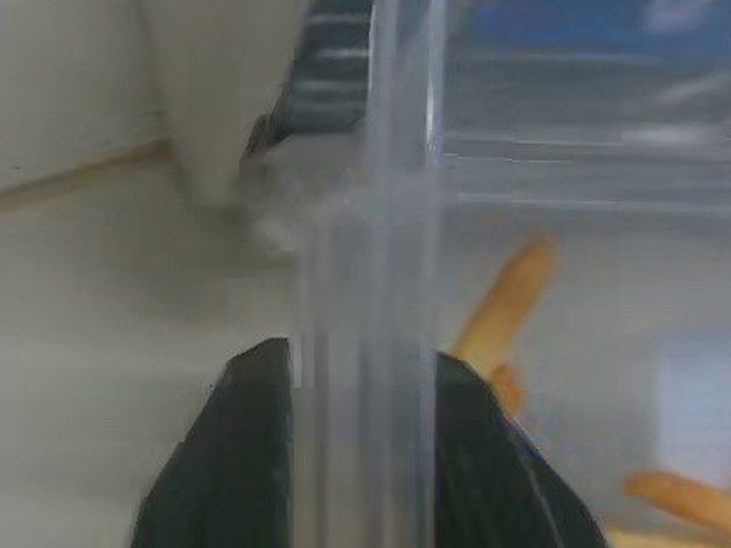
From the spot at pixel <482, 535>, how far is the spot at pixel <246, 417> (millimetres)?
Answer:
27 millimetres
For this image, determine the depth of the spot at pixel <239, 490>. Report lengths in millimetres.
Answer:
64 millimetres
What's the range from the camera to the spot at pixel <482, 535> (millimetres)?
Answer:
64 millimetres
